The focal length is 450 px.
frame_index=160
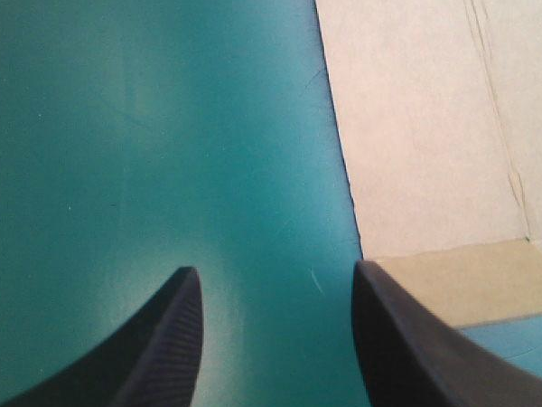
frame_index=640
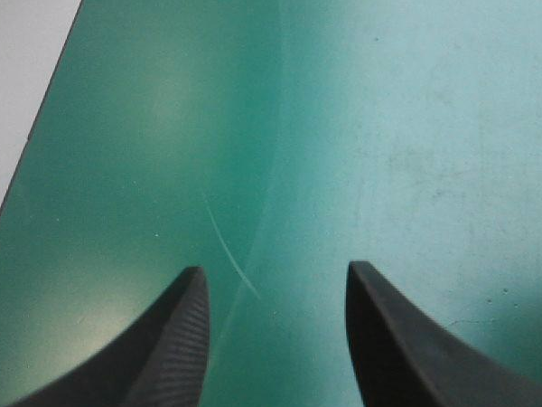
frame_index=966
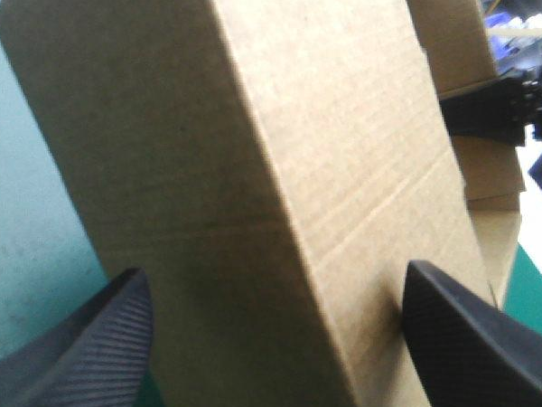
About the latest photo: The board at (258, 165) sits 9.1cm from the camera.
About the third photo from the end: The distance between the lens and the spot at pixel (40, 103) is 35.0cm.
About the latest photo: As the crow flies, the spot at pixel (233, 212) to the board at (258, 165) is 1.5cm.
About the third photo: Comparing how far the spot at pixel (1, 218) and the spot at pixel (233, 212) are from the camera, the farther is the spot at pixel (1, 218).
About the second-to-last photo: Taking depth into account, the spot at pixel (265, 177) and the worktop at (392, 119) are 11.2cm apart.
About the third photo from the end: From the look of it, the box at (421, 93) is 29.3cm from the camera.
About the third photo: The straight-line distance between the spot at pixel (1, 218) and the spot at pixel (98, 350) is 31.2cm.
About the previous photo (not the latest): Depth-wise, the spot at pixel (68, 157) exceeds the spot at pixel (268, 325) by 4.9cm.
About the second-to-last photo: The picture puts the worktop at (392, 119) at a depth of 35.5cm.
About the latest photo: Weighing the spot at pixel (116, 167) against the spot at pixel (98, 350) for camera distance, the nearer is the spot at pixel (98, 350).
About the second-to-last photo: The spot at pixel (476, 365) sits 7.2cm from the camera.
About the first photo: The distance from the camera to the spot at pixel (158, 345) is 8.3cm.
